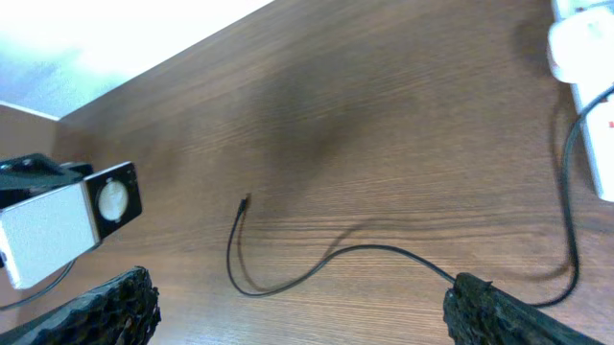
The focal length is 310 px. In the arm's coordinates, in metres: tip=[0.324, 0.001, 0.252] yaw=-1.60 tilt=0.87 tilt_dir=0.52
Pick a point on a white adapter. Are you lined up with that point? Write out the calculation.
White adapter: pixel (580, 36)
Going straight down, the gripper lands at: (441, 270)
Error right in the image: about 0.130 m
Error up in the image: about 0.180 m
Image right, in the arm's axes = (cos(yaw), sin(yaw)) = (cos(-1.60), sin(-1.60)) = (-0.029, -1.000)
Image up, in the arm's axes = (-sin(yaw), cos(yaw)) = (1.000, -0.029)
Move = error right * image right + error up * image up = 0.130 * (-0.029, -1.000) + 0.180 * (1.000, -0.029) = (0.176, -0.135) m
New position = tip + move = (0.324, 0.001) + (0.176, -0.135) = (0.500, -0.134) m
Distance to move = sqrt(0.176^2 + (-0.135)^2) = 0.222 m
Lined up (within 0.02 m)? 0.222 >= 0.02, so no
